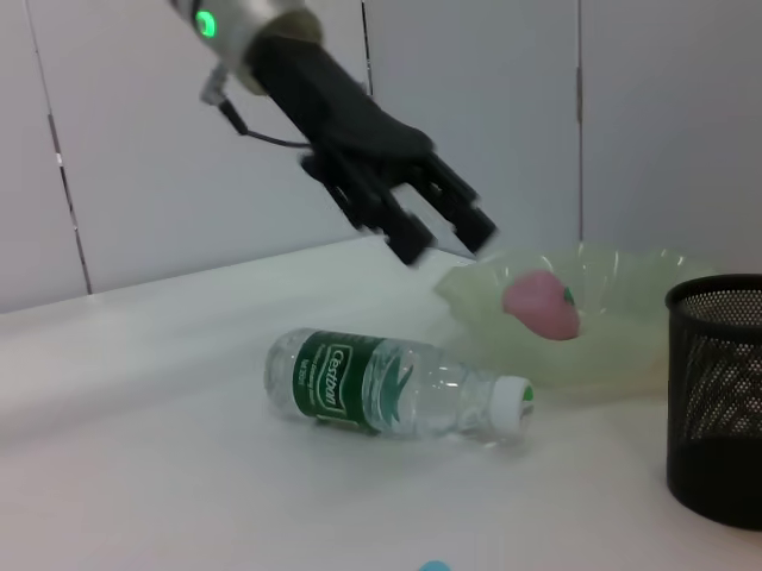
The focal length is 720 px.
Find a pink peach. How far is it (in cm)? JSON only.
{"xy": [542, 303], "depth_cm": 56.8}
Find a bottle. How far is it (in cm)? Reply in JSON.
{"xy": [381, 386], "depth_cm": 44.1}
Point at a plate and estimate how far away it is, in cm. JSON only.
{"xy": [619, 322], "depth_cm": 61.7}
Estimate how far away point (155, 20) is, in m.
0.834
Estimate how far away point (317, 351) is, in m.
0.470
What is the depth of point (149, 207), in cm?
88.4
